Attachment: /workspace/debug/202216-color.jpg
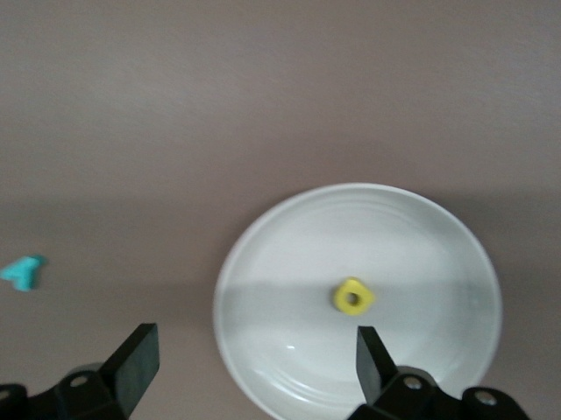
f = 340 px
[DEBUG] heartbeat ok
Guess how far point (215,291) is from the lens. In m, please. about 0.273 m
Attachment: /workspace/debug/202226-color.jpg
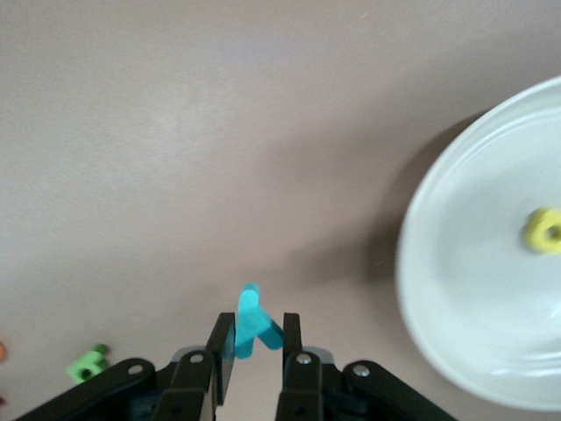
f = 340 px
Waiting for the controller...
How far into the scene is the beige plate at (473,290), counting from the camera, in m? about 0.217 m
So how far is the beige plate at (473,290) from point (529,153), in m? about 0.089 m
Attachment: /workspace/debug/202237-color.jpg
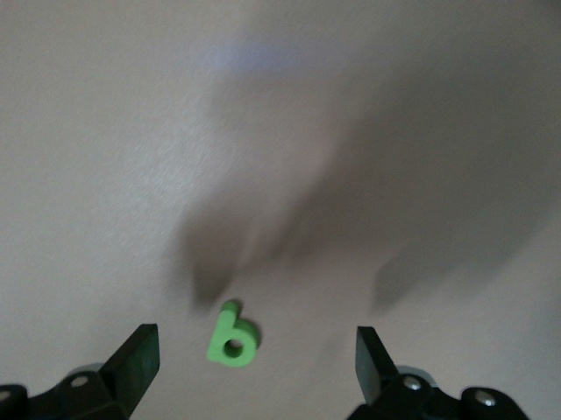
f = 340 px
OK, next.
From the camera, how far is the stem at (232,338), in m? about 0.173 m
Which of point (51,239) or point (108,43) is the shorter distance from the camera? point (108,43)
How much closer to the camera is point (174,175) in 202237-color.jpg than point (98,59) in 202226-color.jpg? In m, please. 0.045 m
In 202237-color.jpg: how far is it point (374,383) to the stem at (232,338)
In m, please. about 0.080 m
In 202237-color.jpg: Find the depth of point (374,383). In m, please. about 0.118 m
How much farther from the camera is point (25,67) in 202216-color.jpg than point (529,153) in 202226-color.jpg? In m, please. 0.057 m
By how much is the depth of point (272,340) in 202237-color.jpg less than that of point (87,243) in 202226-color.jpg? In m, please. 0.051 m
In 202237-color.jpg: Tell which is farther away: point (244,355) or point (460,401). point (244,355)
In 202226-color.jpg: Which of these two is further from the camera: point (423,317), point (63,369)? point (63,369)
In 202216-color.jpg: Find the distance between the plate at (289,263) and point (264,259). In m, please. about 0.019 m
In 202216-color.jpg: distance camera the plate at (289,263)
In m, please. about 0.256 m
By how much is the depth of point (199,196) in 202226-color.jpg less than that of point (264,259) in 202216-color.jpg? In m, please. 0.033 m
